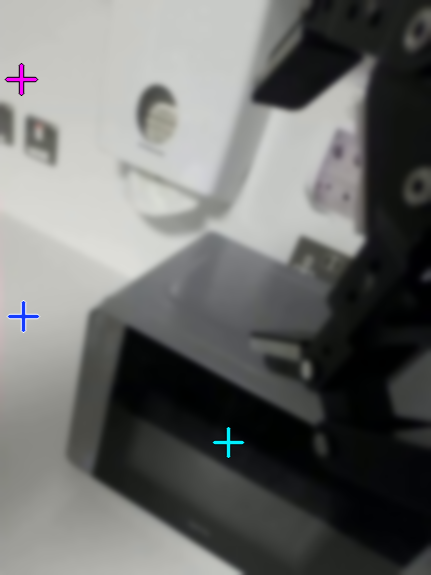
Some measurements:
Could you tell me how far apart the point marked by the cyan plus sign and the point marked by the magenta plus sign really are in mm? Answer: 840 mm
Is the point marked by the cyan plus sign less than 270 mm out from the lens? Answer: no
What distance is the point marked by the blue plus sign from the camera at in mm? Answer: 752 mm
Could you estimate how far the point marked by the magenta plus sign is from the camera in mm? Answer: 885 mm
